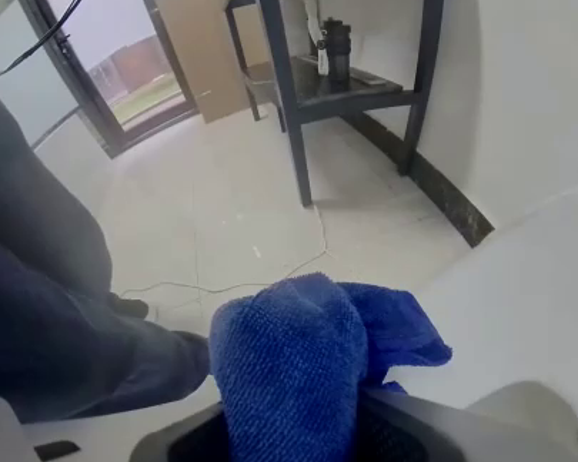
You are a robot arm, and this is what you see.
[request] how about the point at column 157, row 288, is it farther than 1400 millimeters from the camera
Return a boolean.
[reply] false
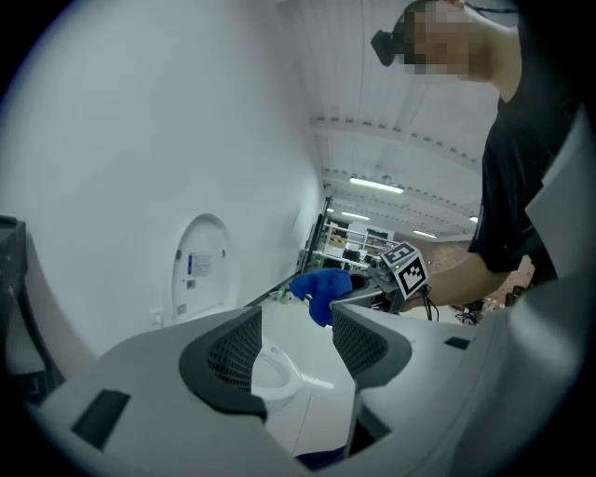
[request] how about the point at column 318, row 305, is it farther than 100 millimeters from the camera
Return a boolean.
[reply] true
